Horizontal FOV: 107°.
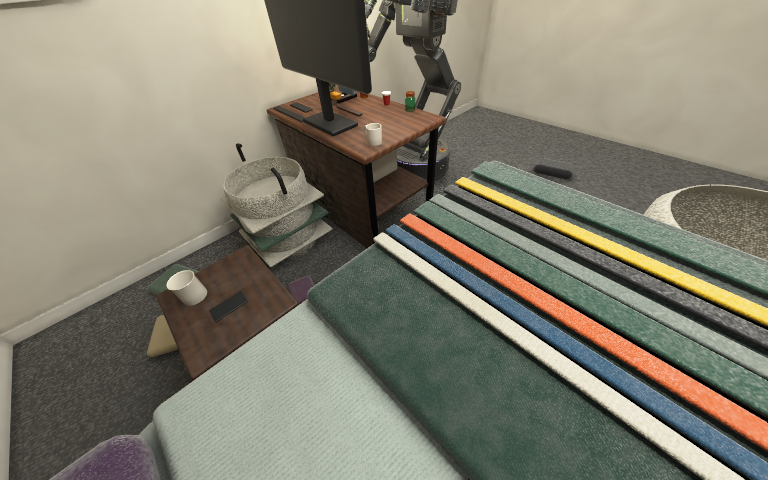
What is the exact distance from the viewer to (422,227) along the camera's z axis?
102.9 centimetres

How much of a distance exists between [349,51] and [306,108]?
0.704 m

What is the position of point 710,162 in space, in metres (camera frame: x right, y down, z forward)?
(2.680, -0.636, 2.334)

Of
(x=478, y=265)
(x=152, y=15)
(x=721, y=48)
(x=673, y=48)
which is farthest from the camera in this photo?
(x=673, y=48)

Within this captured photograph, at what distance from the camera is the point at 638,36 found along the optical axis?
2264mm

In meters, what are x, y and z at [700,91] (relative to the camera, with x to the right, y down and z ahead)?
(2.424, -1.137, 2.177)

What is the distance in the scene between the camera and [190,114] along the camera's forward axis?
160.0 centimetres

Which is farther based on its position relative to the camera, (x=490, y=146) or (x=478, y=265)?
(x=490, y=146)

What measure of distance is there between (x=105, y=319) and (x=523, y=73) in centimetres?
401.5

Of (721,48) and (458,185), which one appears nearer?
(458,185)

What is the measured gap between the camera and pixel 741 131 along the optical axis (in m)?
2.133

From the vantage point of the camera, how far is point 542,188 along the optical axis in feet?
3.784

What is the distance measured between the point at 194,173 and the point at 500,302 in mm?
1874

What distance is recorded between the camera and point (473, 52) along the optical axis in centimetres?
303.4

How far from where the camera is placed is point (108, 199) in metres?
1.533

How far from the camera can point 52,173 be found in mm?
1344

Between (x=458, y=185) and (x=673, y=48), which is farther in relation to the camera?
(x=673, y=48)

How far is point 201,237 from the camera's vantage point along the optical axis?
6.440 ft

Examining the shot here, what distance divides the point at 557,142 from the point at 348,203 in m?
2.300

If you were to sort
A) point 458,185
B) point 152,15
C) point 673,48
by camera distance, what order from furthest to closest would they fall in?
point 673,48, point 152,15, point 458,185

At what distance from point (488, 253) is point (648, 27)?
2720mm

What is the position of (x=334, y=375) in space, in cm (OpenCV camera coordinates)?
(-13.1, 35.8, 75.1)

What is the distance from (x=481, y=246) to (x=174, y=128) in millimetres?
1741
